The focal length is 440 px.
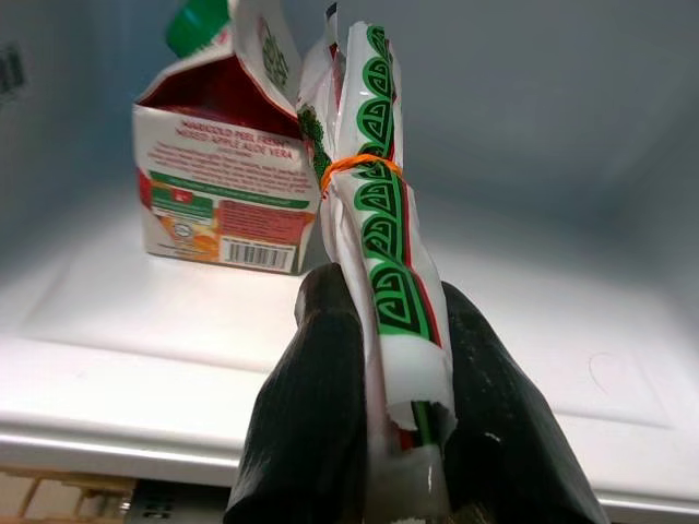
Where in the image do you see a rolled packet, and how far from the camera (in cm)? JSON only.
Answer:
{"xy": [378, 229], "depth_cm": 7.6}

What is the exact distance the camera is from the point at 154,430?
0.441 feet

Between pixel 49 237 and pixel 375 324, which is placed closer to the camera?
pixel 375 324

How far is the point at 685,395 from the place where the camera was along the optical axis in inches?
7.52

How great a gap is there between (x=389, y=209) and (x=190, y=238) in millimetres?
112

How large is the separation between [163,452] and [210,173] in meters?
0.089

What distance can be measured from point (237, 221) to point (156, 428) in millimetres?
74

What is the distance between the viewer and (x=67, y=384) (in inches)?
5.44

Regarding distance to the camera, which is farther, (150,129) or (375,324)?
(150,129)

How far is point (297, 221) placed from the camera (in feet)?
0.529

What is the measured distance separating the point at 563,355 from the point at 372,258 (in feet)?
0.533

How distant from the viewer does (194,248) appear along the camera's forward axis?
0.175 meters

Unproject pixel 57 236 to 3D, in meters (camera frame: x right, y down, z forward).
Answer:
(-0.113, -0.008, 0.171)

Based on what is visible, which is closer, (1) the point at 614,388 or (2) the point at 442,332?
(2) the point at 442,332

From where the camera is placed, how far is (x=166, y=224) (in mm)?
166

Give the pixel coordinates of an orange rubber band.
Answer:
(356,161)

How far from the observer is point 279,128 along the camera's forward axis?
0.436 feet

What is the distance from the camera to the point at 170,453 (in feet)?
0.442

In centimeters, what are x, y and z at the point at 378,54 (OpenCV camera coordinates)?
(0.8, -5.5, 12.0)
